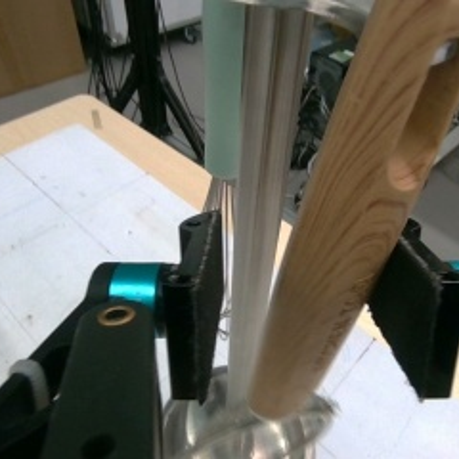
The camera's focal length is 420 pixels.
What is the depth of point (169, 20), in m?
2.347
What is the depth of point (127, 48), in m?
2.189
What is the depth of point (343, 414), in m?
0.403
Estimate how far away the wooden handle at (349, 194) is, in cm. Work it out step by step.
Real size: about 2.1 cm
Opposite edges: (310, 178), (406, 218)
Apparent size = sqrt((406 - 310)^2 + (218 - 178)^2) = 104 px
Distance from the camera = focal length * real size / apparent size = 420 * 2.1 / 104 = 8.5 cm
